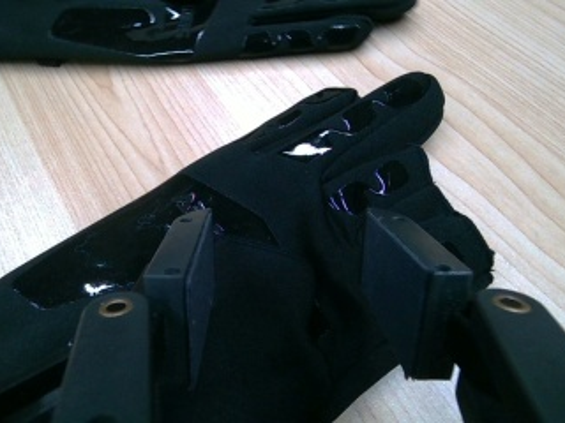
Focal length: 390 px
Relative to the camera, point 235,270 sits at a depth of 0.109 m.
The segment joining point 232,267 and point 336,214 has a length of 0.037 m.
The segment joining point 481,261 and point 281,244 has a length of 0.059 m.
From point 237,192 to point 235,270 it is 0.028 m.
